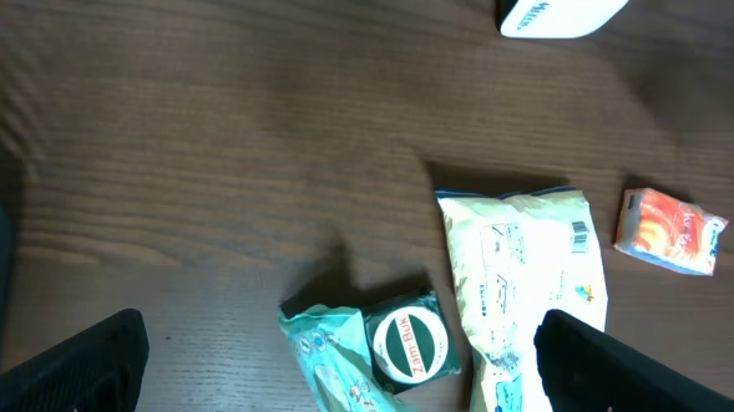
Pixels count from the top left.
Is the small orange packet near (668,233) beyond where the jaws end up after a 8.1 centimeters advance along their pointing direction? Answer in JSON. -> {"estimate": true}
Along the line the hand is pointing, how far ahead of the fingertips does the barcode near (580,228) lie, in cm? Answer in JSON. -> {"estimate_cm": 18.2}
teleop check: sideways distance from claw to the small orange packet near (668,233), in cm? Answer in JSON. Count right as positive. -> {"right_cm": 25.9}
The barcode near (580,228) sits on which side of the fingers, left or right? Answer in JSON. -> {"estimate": "right"}
